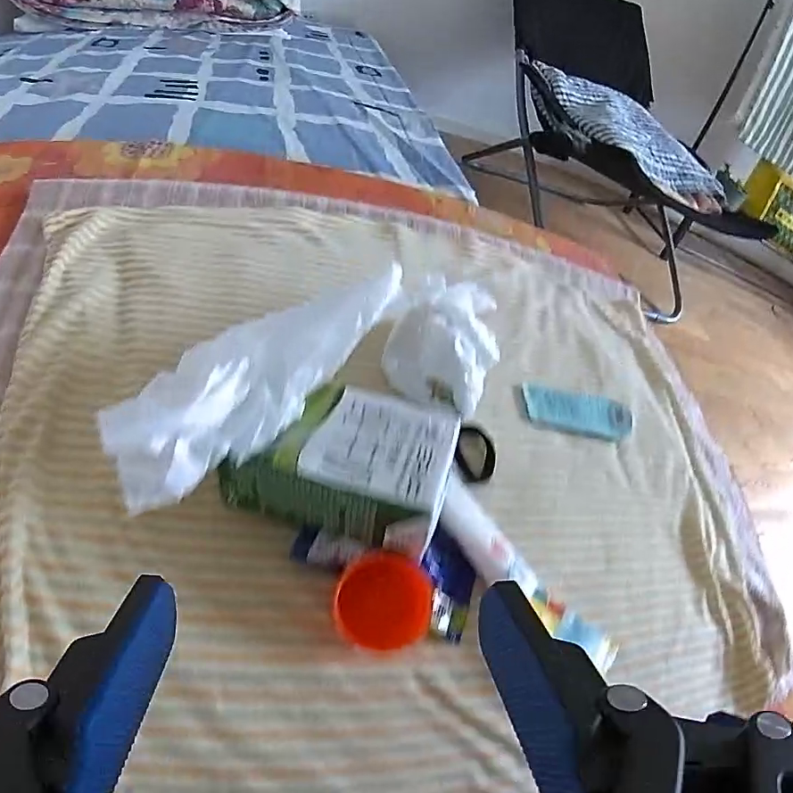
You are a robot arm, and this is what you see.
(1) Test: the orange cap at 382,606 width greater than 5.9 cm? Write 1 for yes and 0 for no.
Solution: 0
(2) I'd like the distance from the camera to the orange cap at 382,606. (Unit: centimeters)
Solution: It's 24.2 cm away.
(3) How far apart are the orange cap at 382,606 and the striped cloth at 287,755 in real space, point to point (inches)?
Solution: Around 3.2 in, point to point.
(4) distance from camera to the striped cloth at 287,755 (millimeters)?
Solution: Somewhere near 217 mm.
